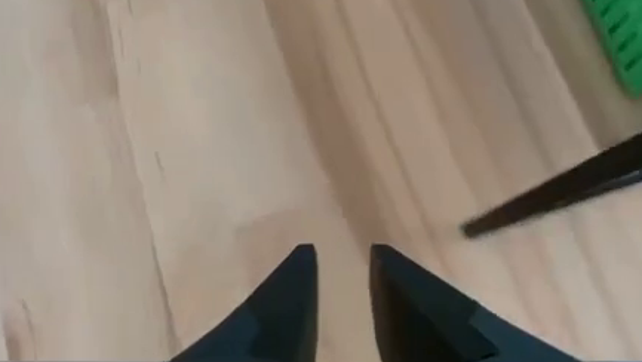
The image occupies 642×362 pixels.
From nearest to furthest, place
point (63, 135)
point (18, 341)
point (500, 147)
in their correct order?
point (18, 341) < point (63, 135) < point (500, 147)

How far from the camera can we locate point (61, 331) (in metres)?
0.268

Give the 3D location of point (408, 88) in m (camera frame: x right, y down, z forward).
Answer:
(0.059, -0.063, 0.331)

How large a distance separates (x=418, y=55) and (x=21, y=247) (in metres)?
0.282

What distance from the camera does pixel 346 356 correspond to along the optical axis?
28.1cm

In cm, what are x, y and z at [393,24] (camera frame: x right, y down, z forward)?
(5.1, -11.1, 34.3)

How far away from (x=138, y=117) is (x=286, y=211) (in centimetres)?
11.3

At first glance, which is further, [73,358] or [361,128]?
[361,128]

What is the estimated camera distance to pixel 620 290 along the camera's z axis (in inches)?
12.21

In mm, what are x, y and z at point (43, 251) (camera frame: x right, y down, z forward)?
(-164, 42, 278)

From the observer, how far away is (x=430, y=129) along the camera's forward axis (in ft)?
1.067

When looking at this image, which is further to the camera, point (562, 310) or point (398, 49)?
point (398, 49)

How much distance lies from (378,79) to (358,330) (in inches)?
6.48

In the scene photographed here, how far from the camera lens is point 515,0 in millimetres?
359

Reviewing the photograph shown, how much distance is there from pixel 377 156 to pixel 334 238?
61 millimetres

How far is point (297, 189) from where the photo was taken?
30.5cm

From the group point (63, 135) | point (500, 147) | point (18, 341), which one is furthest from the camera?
point (500, 147)

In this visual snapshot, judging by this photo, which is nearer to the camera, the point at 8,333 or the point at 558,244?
the point at 8,333

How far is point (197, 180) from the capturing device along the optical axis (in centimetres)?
29.9

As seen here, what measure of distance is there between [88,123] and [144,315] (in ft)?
0.413

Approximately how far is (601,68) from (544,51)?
0.141 feet

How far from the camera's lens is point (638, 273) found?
31.4cm

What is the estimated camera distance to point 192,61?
0.320m
